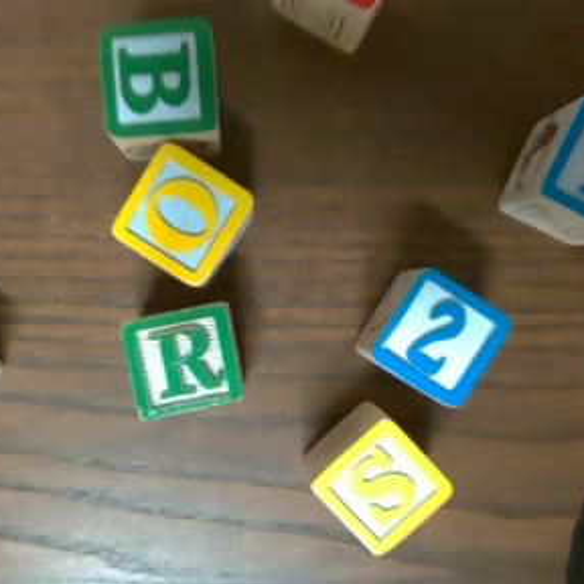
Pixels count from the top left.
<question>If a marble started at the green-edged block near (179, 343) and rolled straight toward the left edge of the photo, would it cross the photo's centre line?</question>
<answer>No</answer>
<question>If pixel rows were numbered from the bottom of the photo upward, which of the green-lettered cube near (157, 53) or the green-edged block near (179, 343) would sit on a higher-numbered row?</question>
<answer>The green-lettered cube</answer>
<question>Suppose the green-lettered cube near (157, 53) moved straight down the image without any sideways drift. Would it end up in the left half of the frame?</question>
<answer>Yes</answer>
